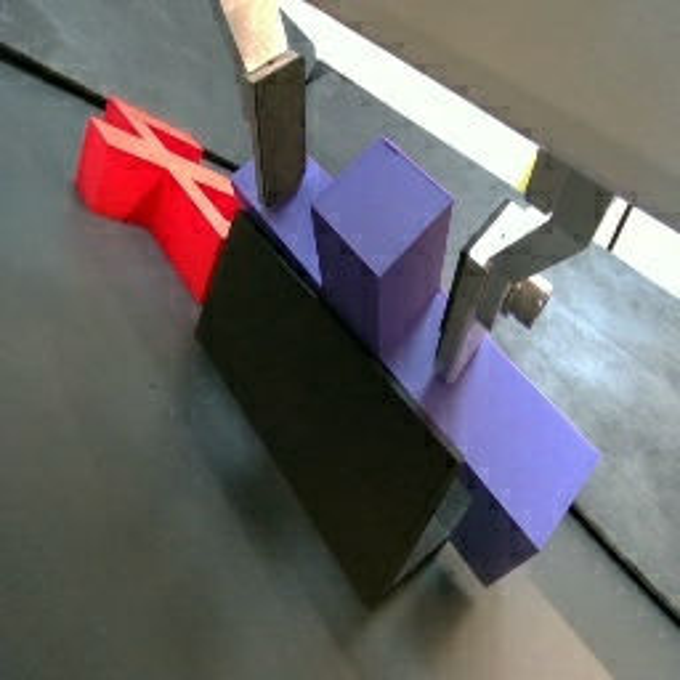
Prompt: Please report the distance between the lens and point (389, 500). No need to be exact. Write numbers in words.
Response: thirteen centimetres

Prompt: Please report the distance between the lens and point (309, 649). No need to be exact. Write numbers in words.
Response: eleven centimetres

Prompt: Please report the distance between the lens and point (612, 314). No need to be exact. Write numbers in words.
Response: thirty-seven centimetres

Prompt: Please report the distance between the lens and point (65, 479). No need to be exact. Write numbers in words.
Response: eleven centimetres

